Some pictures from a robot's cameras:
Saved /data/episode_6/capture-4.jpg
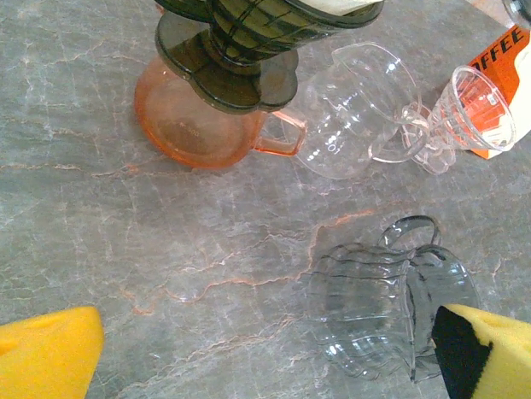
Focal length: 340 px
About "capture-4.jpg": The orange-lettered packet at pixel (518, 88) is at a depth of 421 millimeters.
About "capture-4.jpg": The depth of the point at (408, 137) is 410 millimeters.
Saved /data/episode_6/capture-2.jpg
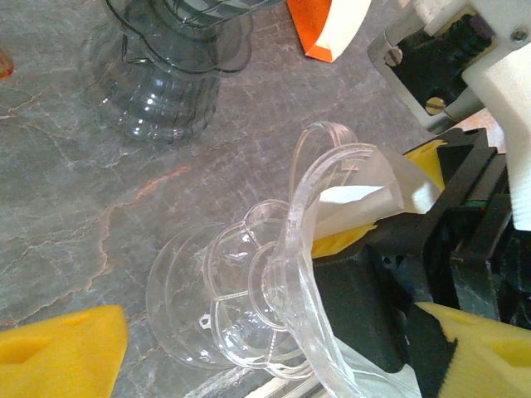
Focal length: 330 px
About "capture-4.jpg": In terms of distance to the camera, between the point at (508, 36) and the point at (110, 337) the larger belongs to the point at (508, 36).
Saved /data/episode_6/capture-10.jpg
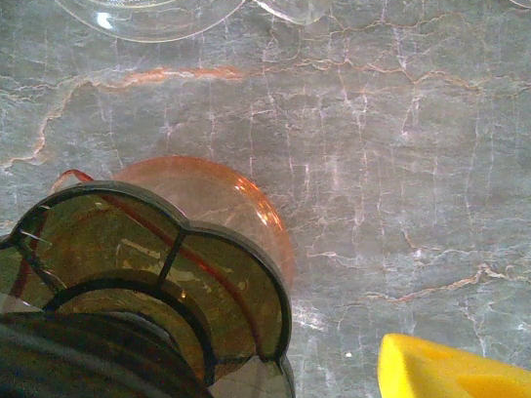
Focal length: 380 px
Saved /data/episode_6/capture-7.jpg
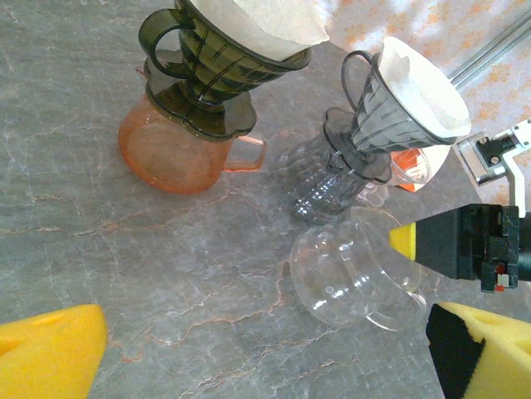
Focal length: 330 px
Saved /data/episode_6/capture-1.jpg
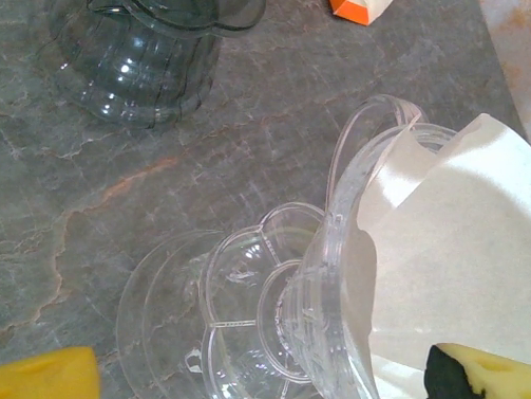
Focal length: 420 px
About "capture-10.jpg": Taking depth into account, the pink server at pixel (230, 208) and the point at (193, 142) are 36 millimeters apart.
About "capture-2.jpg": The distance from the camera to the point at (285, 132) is 360 millimeters.
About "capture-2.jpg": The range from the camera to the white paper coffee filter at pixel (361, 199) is 133 millimeters.
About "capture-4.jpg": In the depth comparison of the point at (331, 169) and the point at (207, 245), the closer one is the point at (207, 245).
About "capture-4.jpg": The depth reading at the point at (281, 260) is 283 millimeters.
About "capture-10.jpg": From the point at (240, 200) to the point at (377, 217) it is 68 millimeters.
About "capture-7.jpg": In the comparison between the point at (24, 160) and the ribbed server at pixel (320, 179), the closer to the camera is the point at (24, 160).
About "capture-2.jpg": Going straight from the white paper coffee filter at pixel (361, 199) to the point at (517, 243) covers 53 millimeters.
